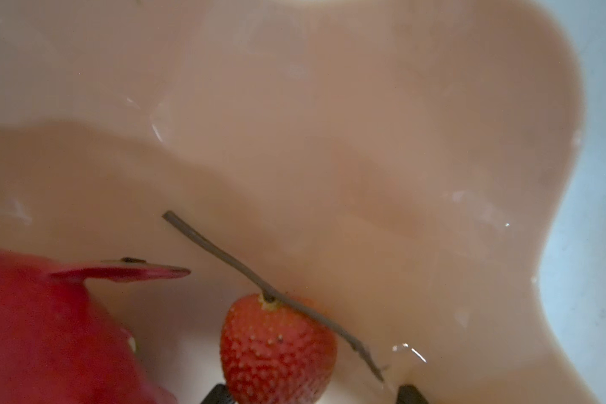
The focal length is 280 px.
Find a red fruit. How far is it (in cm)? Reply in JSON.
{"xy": [279, 348], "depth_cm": 9.0}
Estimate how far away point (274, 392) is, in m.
0.086
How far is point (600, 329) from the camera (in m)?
0.114
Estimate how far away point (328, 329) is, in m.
0.103
